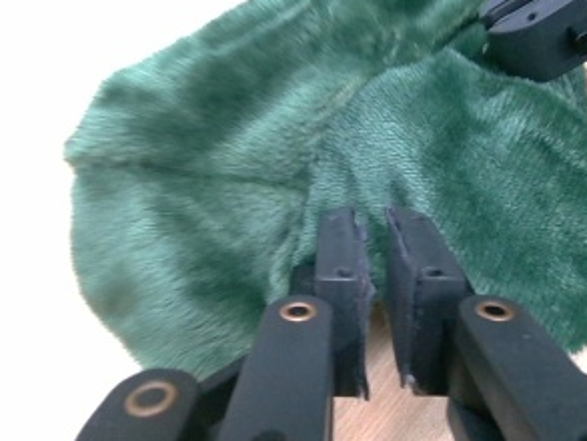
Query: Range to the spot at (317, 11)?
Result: Around 5.3 in
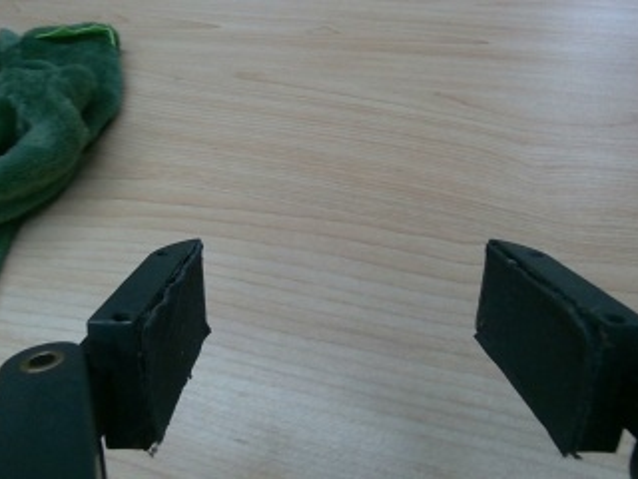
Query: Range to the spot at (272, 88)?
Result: Around 9.6 in
